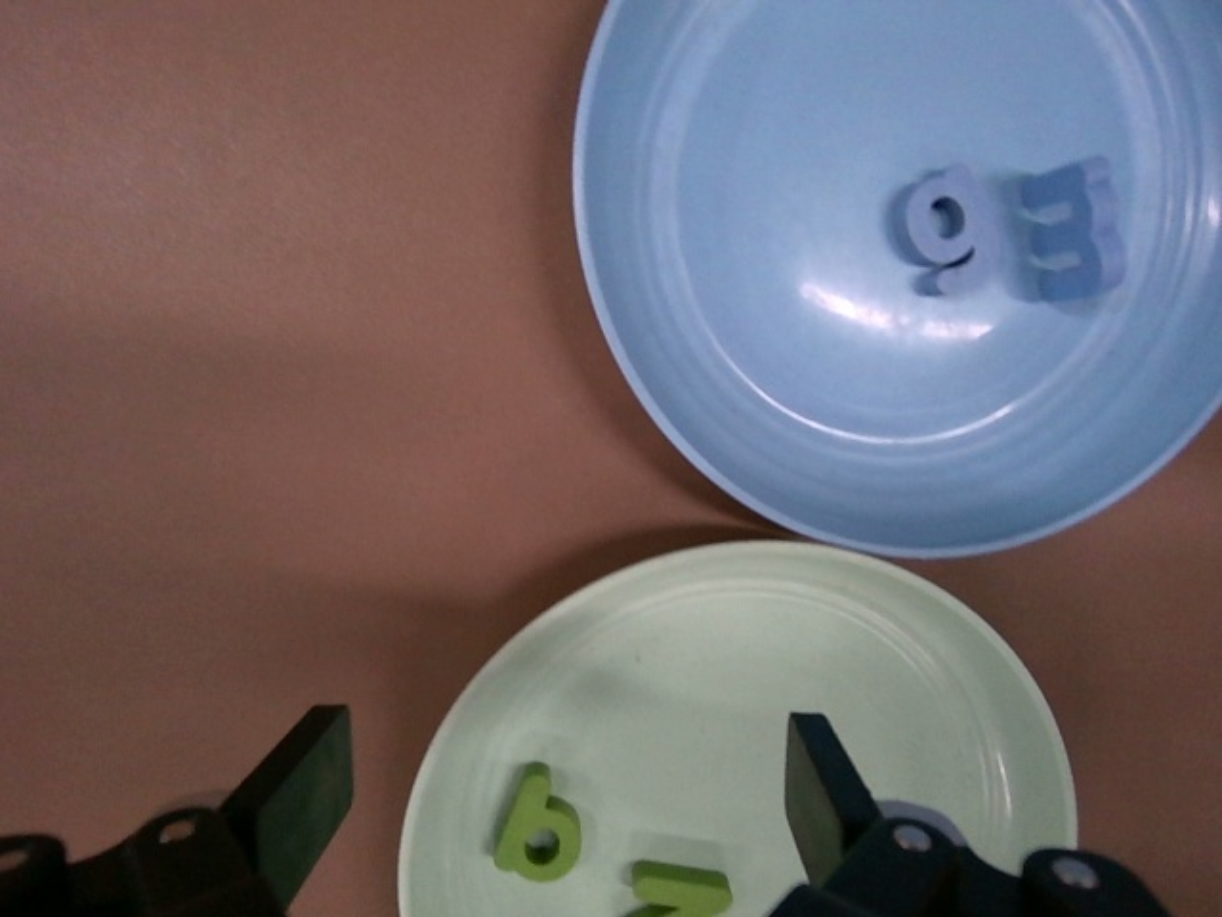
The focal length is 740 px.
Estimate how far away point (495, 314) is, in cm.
21.1
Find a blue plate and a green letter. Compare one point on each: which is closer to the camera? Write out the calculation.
Blue plate: at (760, 138), depth ~ 20.6 cm
Green letter: at (541, 835), depth ~ 22.8 cm
Compare the depths: 20.6 < 22.8
Closer to the camera: blue plate
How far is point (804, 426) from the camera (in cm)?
21.7
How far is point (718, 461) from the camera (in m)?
0.198
